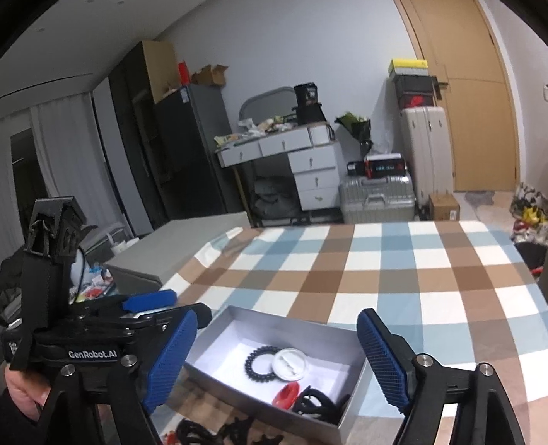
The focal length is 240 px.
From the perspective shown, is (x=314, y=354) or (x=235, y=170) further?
(x=235, y=170)

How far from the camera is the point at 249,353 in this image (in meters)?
0.271

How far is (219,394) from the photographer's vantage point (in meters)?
0.197

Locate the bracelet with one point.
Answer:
(258, 362)

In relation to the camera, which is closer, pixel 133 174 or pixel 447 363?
pixel 447 363

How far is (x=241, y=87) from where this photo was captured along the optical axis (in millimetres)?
2072

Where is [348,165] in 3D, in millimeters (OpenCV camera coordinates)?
(494, -390, 1513)

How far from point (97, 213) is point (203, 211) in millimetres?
1804

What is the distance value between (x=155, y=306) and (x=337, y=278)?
0.283 metres

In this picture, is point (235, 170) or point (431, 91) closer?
point (431, 91)

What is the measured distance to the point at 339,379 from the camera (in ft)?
0.669

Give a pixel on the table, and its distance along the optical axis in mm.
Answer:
(407, 287), 306 mm

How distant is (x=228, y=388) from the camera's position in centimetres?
16.6

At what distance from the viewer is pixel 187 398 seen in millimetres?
217

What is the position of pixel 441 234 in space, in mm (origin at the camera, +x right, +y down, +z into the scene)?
(347, 16, 407)

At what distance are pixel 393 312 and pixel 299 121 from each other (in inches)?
64.86

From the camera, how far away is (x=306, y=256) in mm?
479

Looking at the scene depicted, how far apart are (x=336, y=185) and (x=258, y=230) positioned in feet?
3.828

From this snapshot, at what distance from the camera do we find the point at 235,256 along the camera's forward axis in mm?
564

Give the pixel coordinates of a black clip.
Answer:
(318, 403)
